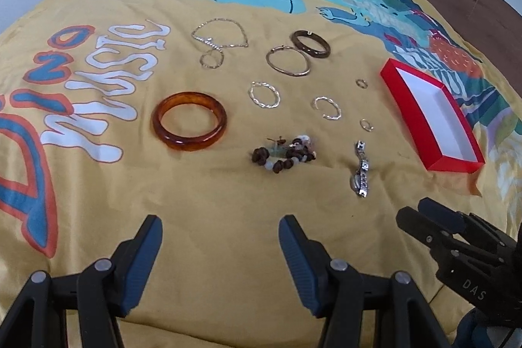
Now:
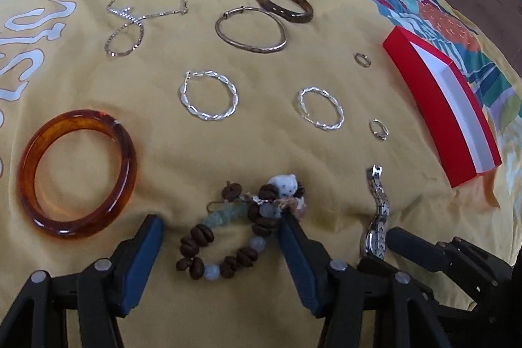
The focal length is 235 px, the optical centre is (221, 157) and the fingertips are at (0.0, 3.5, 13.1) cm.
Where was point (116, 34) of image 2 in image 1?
[206, 54]
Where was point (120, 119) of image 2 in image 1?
[218, 100]
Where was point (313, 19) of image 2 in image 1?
[330, 55]
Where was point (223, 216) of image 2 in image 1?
[273, 149]
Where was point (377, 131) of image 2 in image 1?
[365, 125]
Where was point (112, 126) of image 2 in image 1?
[213, 102]
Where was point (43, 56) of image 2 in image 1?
[156, 59]
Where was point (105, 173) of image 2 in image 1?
[207, 124]
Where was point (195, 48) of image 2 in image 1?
[255, 69]
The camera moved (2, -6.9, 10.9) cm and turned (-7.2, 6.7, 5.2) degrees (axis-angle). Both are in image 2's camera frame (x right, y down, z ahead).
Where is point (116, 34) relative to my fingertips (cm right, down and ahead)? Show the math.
Same point in image 1: (206, 54)
Lens distortion: too large to triangulate
Depth ≈ 16.7 cm
Right of the camera ≈ -9.0 cm
Down from the camera ≈ -10.6 cm
From the fingertips = (right, down, depth) − fingertips = (-9.0, -10.6, 16.7) − (0.0, 3.5, 13.1) = (-9.0, -14.1, 3.6) cm
Between the fingers? no
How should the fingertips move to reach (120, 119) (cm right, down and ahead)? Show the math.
Same point in image 1: (218, 100)
Lens distortion: too large to triangulate
Depth ≈ 12.8 cm
Right of the camera ≈ -5.9 cm
Down from the camera ≈ -2.2 cm
From the fingertips = (right, down, depth) − fingertips = (-5.9, -2.2, 12.8) − (0.0, 3.5, 13.1) = (-5.9, -5.7, -0.3) cm
Between the fingers? no
